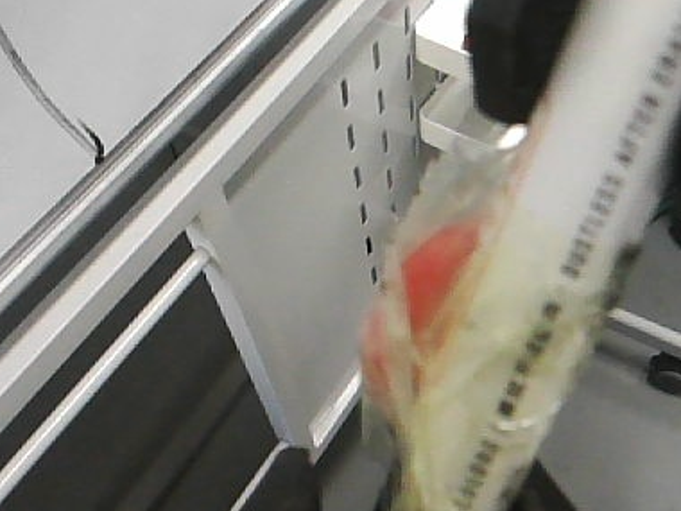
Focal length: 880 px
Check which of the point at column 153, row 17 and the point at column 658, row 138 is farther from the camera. The point at column 153, row 17
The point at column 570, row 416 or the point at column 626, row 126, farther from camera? The point at column 570, row 416
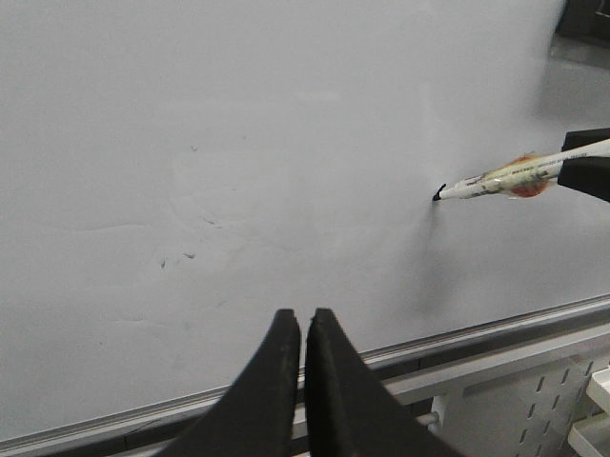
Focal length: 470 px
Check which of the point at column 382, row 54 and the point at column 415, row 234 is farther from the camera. The point at column 415, row 234
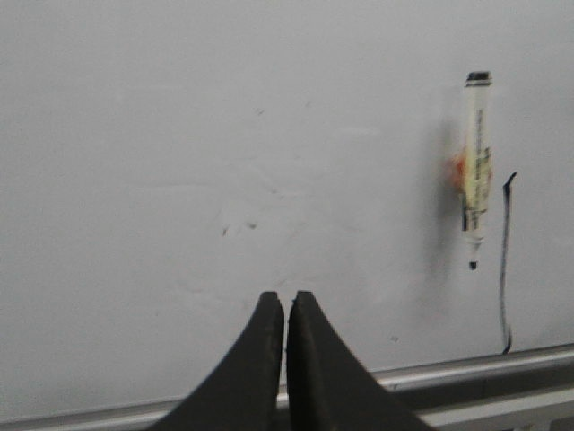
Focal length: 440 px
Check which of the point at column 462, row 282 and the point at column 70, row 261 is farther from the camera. The point at column 462, row 282
